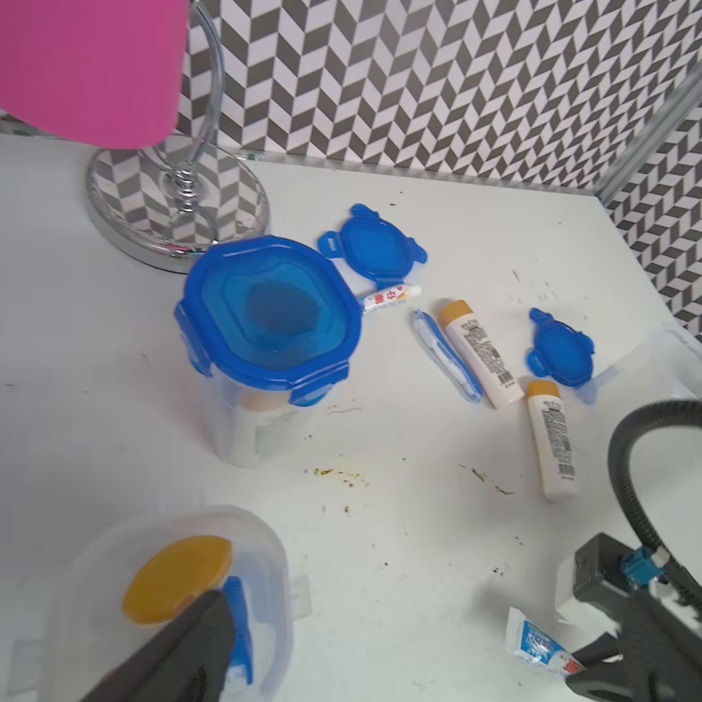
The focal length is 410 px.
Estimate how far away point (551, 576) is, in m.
0.375
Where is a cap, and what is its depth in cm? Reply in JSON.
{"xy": [541, 387], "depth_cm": 45.2}
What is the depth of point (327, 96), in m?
0.463
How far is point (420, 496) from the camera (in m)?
0.358
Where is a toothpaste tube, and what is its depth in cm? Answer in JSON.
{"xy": [525, 639], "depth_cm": 29.9}
